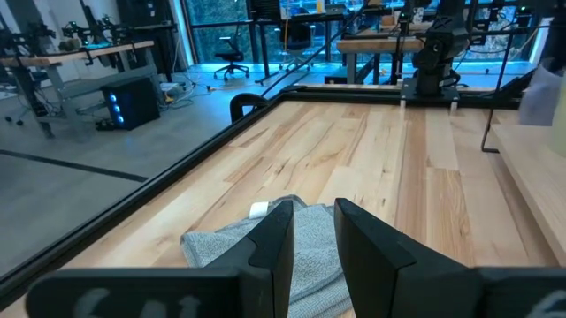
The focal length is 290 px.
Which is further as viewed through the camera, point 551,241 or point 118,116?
point 118,116

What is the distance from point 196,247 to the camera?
0.948 ft

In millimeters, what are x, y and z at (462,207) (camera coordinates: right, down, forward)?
(215, 55, 345)

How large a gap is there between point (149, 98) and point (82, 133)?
2.613 ft

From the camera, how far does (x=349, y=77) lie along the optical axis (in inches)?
79.02

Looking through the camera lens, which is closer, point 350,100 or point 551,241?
point 551,241

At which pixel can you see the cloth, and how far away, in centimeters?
(309,252), 26.8 centimeters

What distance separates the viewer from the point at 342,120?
25.06 inches

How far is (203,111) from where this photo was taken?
3.616 meters

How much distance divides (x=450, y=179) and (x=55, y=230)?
2166mm

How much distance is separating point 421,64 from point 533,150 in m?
0.356

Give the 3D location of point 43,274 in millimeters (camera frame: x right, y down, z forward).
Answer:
(-253, 118, 296)

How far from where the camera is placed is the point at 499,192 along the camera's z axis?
0.365 metres

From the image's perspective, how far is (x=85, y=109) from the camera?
3.151 metres

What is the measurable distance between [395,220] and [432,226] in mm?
39

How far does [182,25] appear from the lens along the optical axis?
16.488 feet

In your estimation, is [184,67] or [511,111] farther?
[184,67]

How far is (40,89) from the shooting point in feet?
9.852
